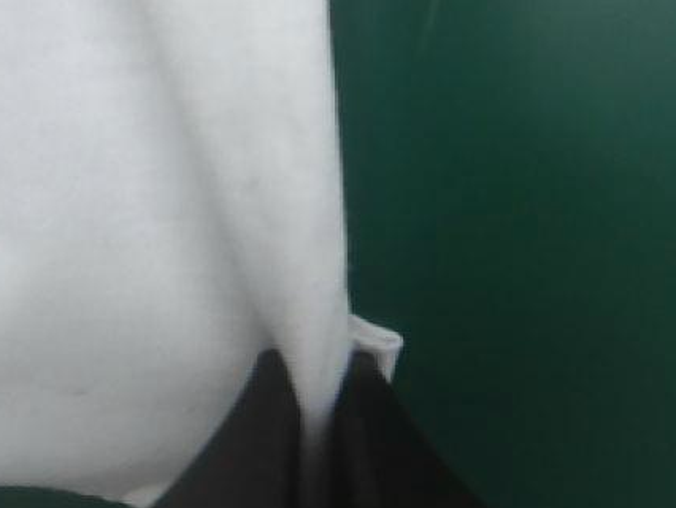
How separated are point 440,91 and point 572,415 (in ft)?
0.19

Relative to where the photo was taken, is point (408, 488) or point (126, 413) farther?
point (126, 413)

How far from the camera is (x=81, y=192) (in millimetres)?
113

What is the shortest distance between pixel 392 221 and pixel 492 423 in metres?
0.04

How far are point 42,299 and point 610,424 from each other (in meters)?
0.09

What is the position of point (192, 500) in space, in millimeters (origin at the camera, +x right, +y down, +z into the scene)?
(-14, 24, 80)

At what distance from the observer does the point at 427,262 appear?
0.12 metres

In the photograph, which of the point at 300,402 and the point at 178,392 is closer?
the point at 300,402

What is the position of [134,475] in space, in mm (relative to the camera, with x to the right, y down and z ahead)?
(-36, 39, 140)

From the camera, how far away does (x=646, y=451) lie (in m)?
0.13

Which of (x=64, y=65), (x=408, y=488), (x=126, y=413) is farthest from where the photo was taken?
(x=126, y=413)

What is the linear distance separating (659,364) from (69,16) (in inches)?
3.95

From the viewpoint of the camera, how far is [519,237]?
0.12 meters

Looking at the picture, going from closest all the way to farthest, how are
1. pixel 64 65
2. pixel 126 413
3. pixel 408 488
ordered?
1. pixel 408 488
2. pixel 64 65
3. pixel 126 413

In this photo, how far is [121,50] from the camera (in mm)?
104

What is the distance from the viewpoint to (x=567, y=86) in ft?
0.35

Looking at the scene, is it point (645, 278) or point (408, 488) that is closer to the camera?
point (408, 488)

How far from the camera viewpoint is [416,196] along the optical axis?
115mm

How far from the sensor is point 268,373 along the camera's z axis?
0.11 meters

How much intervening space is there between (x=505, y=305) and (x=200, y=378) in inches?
1.96

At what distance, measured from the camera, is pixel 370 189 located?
0.12 m

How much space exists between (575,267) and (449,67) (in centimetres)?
3.6

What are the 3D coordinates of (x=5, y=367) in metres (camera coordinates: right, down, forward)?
(-0.054, 0.018, 0.128)
